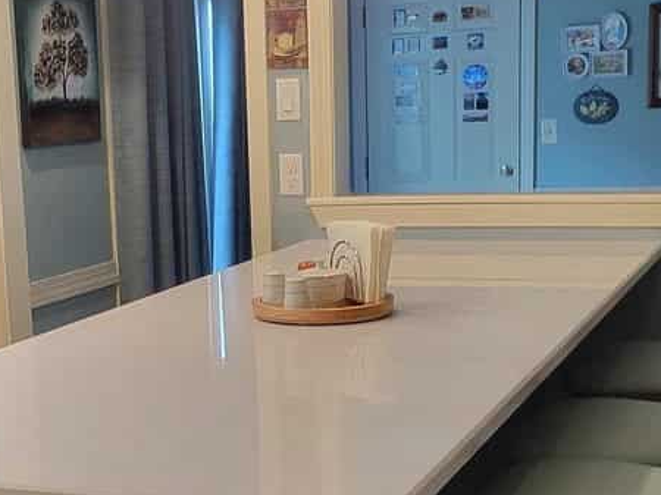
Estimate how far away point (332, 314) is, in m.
2.69
